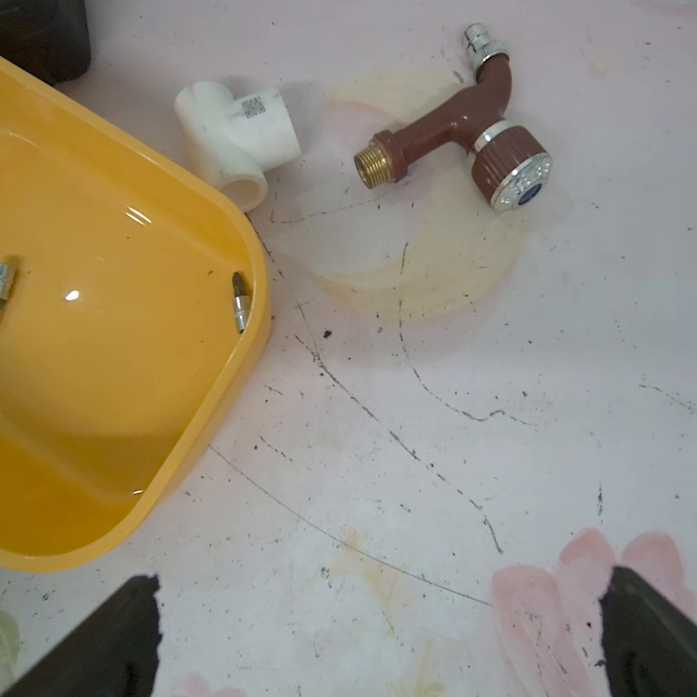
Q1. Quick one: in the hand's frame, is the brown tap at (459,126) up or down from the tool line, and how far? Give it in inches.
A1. Up by 2.5 in

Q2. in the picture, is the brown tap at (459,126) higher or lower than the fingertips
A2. Higher

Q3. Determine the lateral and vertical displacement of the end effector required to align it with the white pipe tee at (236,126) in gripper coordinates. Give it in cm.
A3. Left by 7.6 cm, up by 6.5 cm

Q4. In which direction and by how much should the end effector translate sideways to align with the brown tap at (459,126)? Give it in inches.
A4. Right by 1.7 in

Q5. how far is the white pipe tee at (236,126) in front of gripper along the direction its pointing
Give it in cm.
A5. Approximately 20.3 cm

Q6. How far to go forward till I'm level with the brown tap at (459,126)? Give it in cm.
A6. Approximately 22.2 cm

